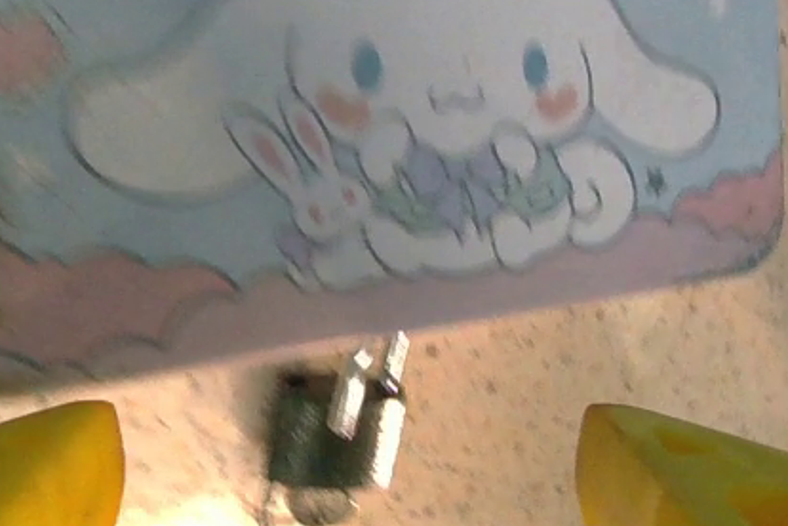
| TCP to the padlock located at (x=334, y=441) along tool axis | 6.8 cm |
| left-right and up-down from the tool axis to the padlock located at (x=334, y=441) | 0.3 cm left and 7.2 cm down |
